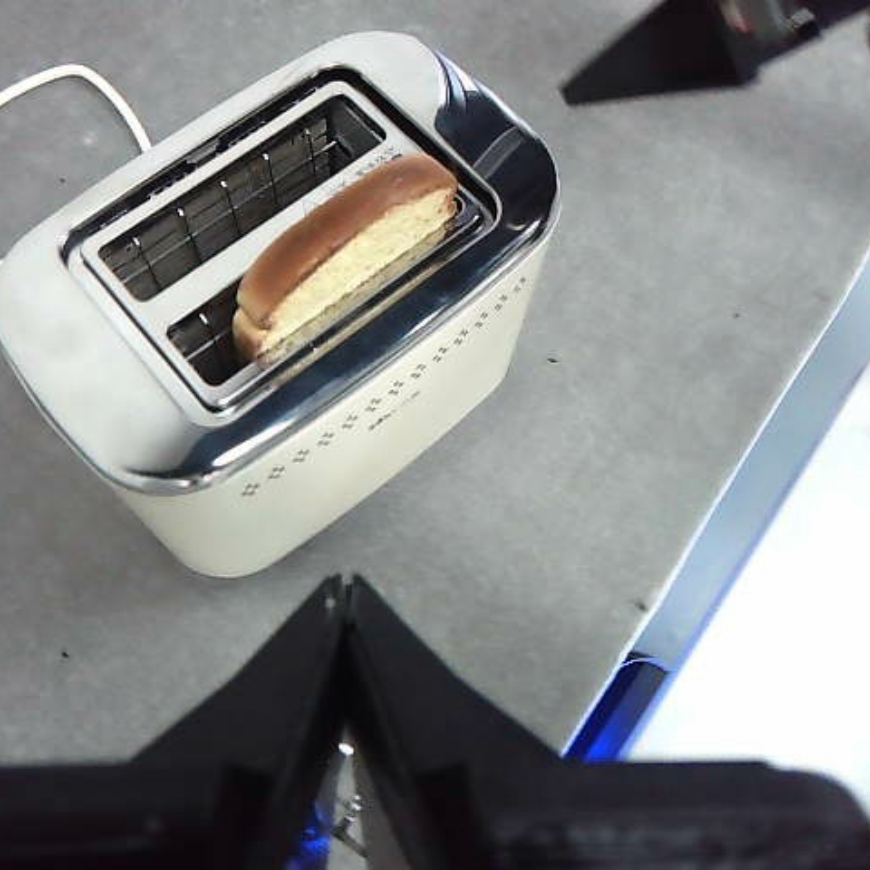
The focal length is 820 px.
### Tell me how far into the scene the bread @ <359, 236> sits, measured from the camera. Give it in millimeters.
330 mm

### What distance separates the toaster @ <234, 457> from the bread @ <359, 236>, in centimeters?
10.2 cm

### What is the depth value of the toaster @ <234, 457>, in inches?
12.7 in

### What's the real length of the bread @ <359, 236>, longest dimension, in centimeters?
11.1 cm

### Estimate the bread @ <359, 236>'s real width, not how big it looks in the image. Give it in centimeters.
4.1 cm

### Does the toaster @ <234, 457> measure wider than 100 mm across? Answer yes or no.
yes

